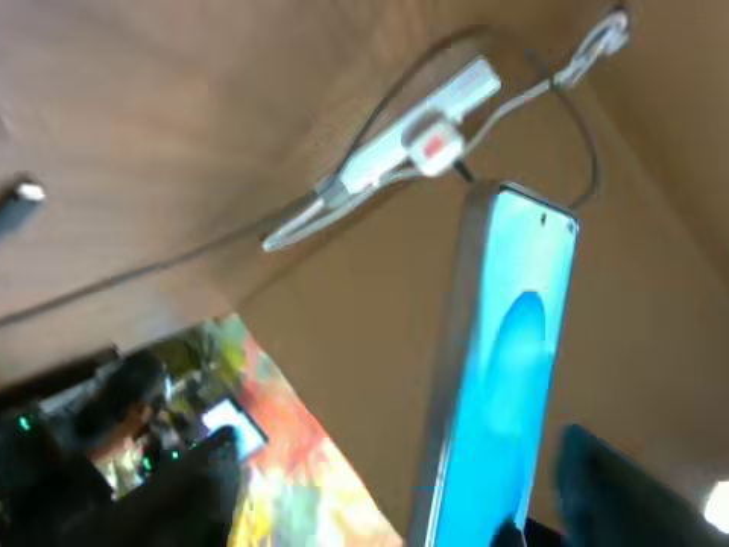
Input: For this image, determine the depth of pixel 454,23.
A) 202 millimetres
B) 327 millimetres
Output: B) 327 millimetres
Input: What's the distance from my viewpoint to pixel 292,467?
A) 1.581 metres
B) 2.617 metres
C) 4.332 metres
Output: B) 2.617 metres
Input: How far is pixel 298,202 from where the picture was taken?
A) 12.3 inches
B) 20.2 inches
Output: B) 20.2 inches
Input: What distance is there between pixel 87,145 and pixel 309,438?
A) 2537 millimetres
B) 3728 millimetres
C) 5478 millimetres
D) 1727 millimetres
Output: A) 2537 millimetres
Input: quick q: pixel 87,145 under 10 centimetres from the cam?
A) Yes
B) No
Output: B) No
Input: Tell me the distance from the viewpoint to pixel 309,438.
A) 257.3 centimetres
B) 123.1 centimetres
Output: A) 257.3 centimetres
